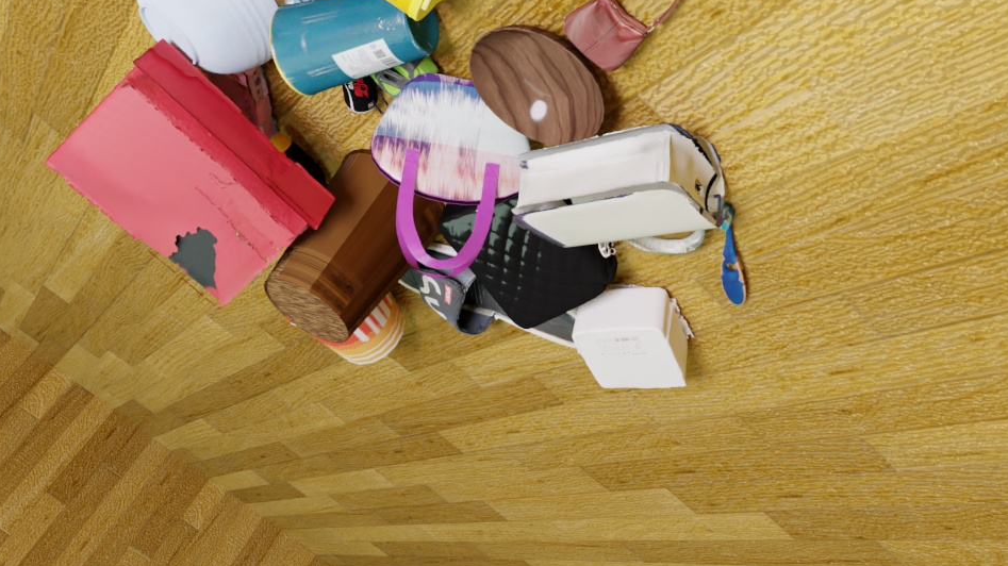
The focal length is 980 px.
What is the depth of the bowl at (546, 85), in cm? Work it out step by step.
Edge pixels: (474, 85), (600, 85)
True size across the view ≈ 10.1 cm
Size in the image = 600 − 474 = 126 px
Depth = focal length × true size / size in the image = 980 × 10.1 / 126 = 78.6 cm
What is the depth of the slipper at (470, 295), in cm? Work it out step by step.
Edge pixels: (411, 268), (570, 347)
True size across the view ≈ 19.9 cm
Size in the image = √((570 − 411)² + (347 − 268)²) = 178 px
Depth = focal length × true size / size in the image = 980 × 19.9 / 178 = 109.6 cm
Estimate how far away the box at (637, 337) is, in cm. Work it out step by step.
Edge pixels: (572, 337), (688, 337)
True size across the view ≈ 11.7 cm
Size in the image = 688 − 572 = 116 px
Depth = focal length × true size / size in the image = 980 × 11.7 / 116 = 98.8 cm
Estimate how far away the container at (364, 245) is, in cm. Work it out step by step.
Edge pixels: (397, 186), (293, 323)
True size across the view ≈ 17.9 cm
Size in the image = √((397 − 293)² + (323 − 186)²) = 172 px
Depth = focal length × true size / size in the image = 980 × 17.9 / 172 = 102.0 cm
